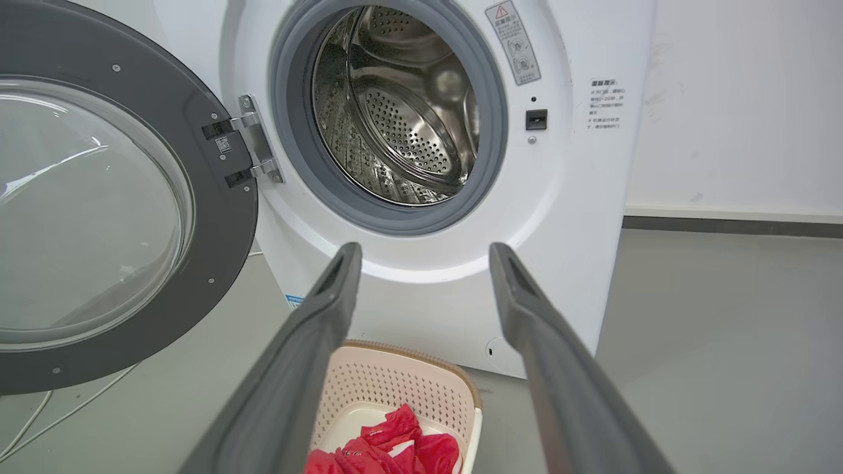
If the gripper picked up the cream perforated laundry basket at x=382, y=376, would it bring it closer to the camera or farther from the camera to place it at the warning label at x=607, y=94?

Closer.

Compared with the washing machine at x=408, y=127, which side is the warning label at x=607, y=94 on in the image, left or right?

Right.

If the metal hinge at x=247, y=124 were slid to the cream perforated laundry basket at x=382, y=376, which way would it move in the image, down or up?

Down.

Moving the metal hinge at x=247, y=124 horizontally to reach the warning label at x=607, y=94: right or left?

Right.

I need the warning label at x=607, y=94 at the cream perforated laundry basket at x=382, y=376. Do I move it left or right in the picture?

Left.

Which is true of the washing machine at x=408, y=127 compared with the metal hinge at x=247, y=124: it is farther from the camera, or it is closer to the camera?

Farther.

